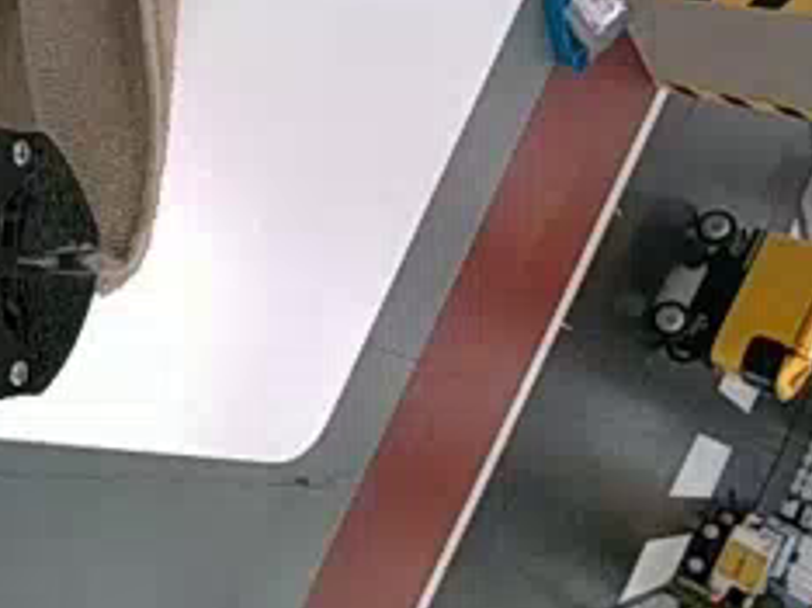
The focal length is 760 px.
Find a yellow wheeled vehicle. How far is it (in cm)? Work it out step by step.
Pixel: (751, 300)
Opposite edges: (725, 369), (776, 233)
Size in the image = √((776 - 725)² + (369 - 233)²) = 145 px
True size ≈ 72.4 cm
Distance from the camera = focal length · true size / size in the image = 760 · 72.4 / 145 = 379.5 cm
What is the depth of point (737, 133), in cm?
404.2
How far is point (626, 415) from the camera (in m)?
4.310
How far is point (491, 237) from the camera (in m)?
2.389
